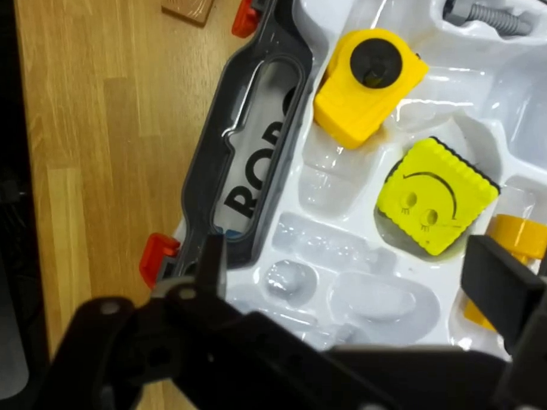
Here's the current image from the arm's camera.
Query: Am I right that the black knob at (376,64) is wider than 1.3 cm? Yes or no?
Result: yes
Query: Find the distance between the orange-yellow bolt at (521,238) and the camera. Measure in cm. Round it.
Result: Close to 25 cm.
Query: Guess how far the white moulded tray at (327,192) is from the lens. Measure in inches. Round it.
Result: The camera is 10 in from the white moulded tray at (327,192).
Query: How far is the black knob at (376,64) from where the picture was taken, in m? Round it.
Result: I'd say 0.25 m.
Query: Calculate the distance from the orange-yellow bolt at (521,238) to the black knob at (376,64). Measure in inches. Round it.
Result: About 5 in apart.
